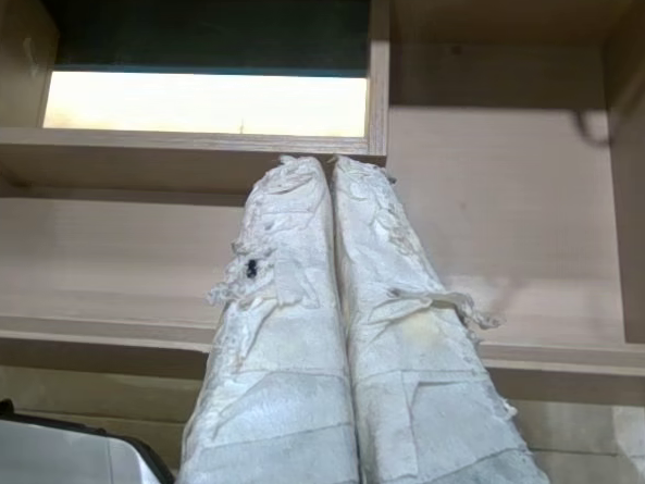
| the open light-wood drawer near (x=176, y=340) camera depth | 19.8 inches |
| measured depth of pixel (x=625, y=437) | 35.8 inches |
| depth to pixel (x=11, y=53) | 27.6 inches |
